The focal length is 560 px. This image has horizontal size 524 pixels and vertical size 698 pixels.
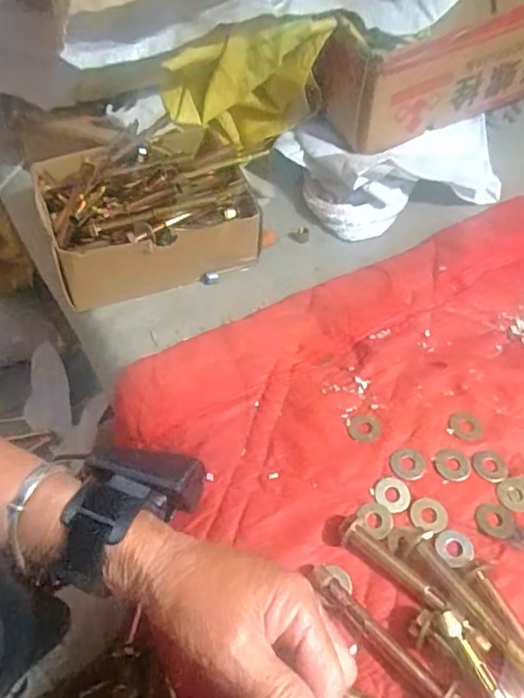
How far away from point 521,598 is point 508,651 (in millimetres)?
40

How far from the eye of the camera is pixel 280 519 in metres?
0.37

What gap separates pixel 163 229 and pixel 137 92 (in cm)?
16.8

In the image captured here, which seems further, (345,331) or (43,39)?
(43,39)

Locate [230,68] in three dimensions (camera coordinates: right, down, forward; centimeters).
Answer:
(-3.0, -26.6, 52.7)

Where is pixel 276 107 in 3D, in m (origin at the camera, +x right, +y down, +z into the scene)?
(0.015, -0.253, 0.581)

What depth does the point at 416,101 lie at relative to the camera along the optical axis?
55.7 cm

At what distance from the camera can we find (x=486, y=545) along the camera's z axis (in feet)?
1.20

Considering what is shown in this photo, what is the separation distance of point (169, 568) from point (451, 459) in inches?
8.76

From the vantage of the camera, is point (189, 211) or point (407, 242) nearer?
point (189, 211)

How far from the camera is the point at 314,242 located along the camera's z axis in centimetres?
55.7

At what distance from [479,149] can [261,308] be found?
1.107 feet

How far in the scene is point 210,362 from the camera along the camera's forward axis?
0.45 metres

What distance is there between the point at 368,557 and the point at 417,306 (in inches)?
8.73

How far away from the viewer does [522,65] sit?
23.44 inches

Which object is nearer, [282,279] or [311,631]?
[311,631]

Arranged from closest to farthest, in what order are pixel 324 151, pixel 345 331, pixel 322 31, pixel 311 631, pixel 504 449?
pixel 311 631 < pixel 504 449 < pixel 345 331 < pixel 322 31 < pixel 324 151

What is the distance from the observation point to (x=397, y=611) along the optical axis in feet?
1.11

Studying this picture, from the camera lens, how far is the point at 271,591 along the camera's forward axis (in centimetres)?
26.8

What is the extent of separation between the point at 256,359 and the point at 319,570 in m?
0.17

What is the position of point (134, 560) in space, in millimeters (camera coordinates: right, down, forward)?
(-64, 106, 277)

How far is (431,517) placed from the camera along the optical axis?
1.233 feet

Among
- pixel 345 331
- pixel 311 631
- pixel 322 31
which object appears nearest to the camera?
pixel 311 631
